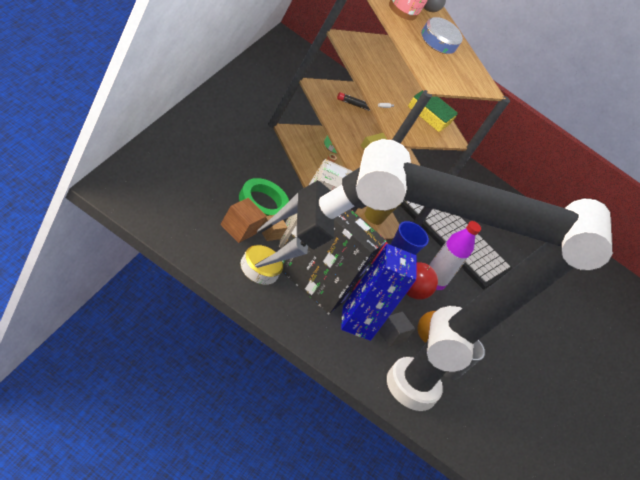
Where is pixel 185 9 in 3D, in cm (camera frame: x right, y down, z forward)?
(-26.4, -45.2, 240.2)

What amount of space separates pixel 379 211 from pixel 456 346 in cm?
52.7

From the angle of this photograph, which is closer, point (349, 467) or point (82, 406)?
point (82, 406)

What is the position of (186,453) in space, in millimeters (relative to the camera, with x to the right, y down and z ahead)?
(-344, 550, 3149)

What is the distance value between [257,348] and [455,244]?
98.9 centimetres

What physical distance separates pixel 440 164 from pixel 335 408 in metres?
0.806

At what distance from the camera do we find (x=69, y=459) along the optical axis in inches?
117.46

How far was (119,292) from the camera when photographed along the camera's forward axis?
342.3 cm

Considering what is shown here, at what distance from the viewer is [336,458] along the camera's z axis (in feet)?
11.023

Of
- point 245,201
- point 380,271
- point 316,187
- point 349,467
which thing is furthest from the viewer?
point 349,467

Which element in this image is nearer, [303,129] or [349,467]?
[303,129]

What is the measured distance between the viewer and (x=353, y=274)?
2.488 meters

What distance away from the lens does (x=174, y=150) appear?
2708mm

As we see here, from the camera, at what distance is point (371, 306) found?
8.200 ft

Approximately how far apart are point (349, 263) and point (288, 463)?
3.199 ft

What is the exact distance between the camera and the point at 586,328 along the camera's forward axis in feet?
9.609

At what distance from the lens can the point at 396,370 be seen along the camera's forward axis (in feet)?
8.170
